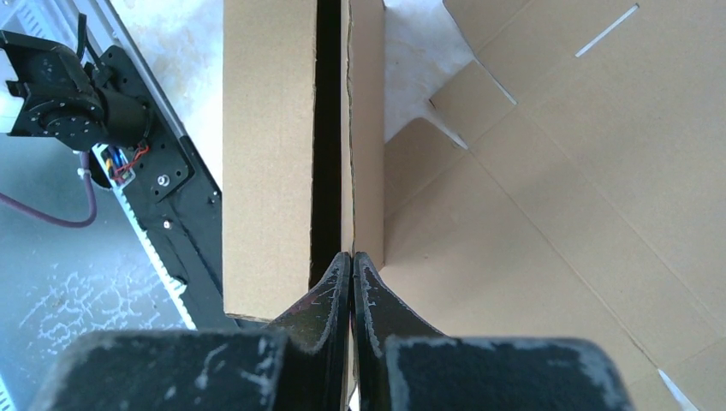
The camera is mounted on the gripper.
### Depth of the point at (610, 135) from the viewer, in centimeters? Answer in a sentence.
Seen from the camera, the point at (610, 135) lies at a depth of 31.8 centimeters.

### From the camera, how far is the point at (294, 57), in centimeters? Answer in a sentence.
In this image, the depth of the point at (294, 57) is roughly 19.6 centimeters.

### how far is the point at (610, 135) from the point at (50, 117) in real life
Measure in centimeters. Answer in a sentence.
The Euclidean distance from the point at (50, 117) to the point at (610, 135) measures 49.9 centimeters.

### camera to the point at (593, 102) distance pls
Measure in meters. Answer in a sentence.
The point at (593, 102) sits 0.320 meters from the camera.

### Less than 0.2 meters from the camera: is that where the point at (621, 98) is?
nope

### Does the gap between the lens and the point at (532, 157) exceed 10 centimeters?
yep

